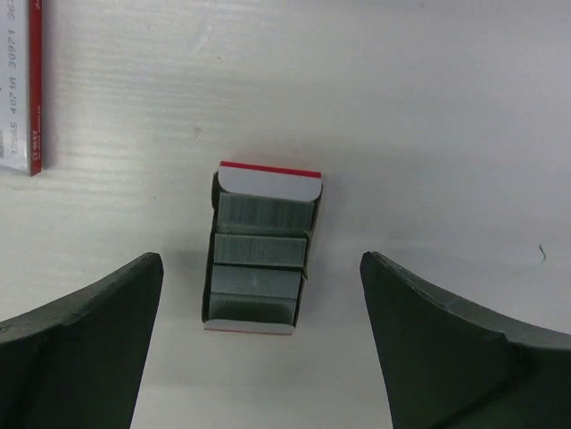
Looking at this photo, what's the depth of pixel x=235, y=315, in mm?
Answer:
159 mm
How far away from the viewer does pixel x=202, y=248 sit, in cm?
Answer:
15.8 cm
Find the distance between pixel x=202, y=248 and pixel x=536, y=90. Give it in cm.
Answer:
14.5 cm
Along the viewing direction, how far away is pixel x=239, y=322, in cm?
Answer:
15.9 cm
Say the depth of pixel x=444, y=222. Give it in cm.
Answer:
16.7 cm
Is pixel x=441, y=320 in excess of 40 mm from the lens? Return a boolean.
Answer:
true
